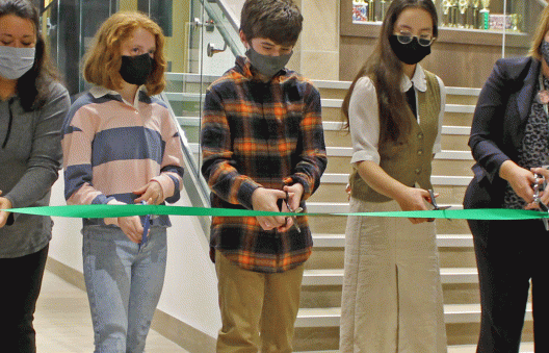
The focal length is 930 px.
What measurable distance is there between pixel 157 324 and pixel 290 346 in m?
2.77

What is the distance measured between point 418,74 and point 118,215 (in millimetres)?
1166

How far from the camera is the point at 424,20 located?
298cm

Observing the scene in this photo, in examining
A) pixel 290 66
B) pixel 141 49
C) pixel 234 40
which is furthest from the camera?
pixel 290 66

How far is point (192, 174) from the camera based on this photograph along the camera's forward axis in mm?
4983

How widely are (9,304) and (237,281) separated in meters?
0.75

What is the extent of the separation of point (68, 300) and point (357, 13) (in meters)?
3.30

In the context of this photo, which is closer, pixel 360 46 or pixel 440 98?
pixel 440 98

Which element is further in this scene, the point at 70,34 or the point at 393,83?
the point at 70,34

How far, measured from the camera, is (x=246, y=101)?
2809 mm

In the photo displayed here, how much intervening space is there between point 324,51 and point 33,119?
4.99m

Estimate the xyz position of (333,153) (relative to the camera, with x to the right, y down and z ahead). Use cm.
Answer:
(32, -13, 510)

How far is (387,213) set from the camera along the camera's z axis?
2656 mm

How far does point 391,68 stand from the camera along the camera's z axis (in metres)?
3.00

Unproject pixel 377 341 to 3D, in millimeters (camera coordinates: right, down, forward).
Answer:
(335, 531, 3010)

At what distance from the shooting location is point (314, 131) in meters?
2.89

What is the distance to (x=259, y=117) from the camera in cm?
282

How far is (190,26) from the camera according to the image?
17.2ft

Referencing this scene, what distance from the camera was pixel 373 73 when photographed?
302 centimetres

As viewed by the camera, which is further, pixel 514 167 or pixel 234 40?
pixel 234 40

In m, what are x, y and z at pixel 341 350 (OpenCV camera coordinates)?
(0.22, 0.57, 3.08)

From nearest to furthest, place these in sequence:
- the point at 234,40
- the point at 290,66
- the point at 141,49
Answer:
the point at 141,49 < the point at 234,40 < the point at 290,66

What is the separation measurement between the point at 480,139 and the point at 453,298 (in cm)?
162
